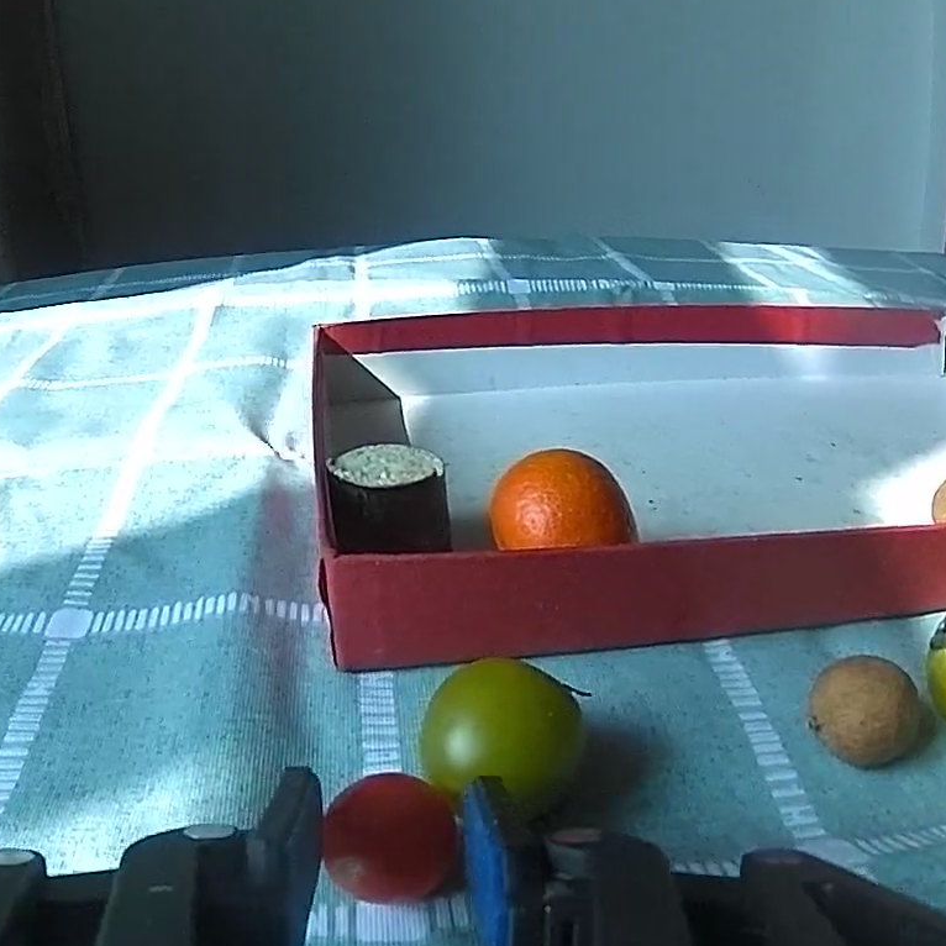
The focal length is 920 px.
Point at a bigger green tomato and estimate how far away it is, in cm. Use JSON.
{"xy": [502, 736], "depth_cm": 17.5}
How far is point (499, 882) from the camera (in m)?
0.103
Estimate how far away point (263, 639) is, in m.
0.244
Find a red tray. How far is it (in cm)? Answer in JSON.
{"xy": [734, 598], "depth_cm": 22.8}
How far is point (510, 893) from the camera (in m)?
0.098
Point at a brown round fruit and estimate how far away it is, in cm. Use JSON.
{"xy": [866, 711], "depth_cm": 18.6}
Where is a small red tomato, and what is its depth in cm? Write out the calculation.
Location: (390, 839)
Endpoints: (391, 773), (391, 905)
Span in the image = 905 - 773 = 132 px
True span ≈ 2.5 cm
Distance from the camera = focal length · true span / span in the image = 920 · 2.5 / 132 = 17.4 cm
